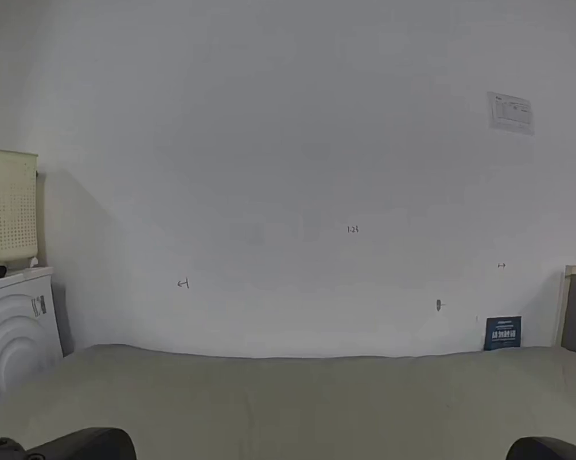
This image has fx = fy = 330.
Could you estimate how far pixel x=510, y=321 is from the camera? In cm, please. Approximately 107.5 cm.
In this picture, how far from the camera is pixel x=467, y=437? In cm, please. Close to 53.4 cm.
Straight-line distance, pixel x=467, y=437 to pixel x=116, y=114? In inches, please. I get 63.8 in.
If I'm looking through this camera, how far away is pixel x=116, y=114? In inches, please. It's 48.4 in away.
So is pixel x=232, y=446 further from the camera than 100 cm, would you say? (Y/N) N.
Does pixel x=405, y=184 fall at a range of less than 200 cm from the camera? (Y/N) Y.
